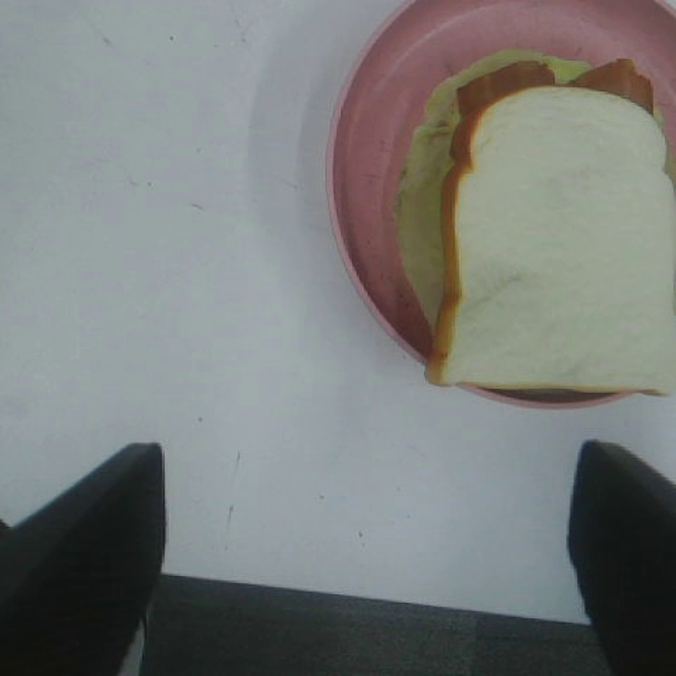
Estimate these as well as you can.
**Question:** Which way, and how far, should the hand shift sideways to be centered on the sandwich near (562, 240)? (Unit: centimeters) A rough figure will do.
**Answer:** right 9cm

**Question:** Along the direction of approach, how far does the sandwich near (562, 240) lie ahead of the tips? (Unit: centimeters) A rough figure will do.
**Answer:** about 19cm

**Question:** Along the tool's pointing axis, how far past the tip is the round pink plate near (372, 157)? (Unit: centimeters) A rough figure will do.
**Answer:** about 24cm

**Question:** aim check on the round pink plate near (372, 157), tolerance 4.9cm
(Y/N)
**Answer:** Y

